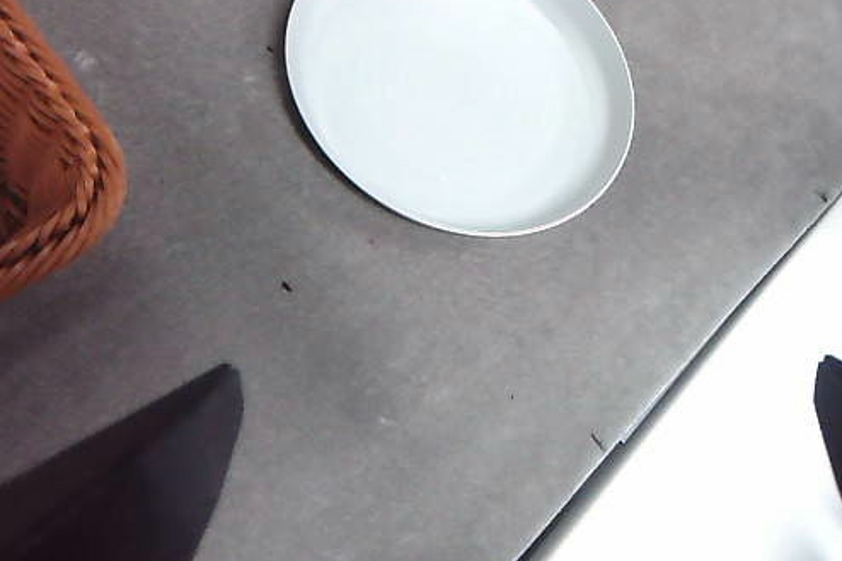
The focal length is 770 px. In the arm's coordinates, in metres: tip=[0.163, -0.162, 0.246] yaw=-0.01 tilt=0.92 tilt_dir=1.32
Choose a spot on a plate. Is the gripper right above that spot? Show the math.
Plate: pixel (459, 75)
Going straight down, the gripper lands at: (362, 539)
Gap right in the image ~ 0.024 m
Gap up in the image ~ 0.227 m
Image right, in the arm's axes = (cos(yaw), sin(yaw)) = (cos(-0.01), sin(-0.01)) = (1.000, -0.010)
Image up, in the arm's axes = (-sin(yaw), cos(yaw)) = (0.010, 1.000)
Move = gap right * image right + gap up * image up = 0.024 * (1.000, -0.010) + 0.227 * (0.010, 1.000) = (0.026, 0.227) m
Target = tip + move = (0.163, -0.162) + (0.026, 0.227) = (0.189, 0.065) m
Length of the move = sqrt(0.026**2 + 0.227**2) = 0.228 m
Lined up (within 0.02 m)? 0.228 >= 0.02, so no
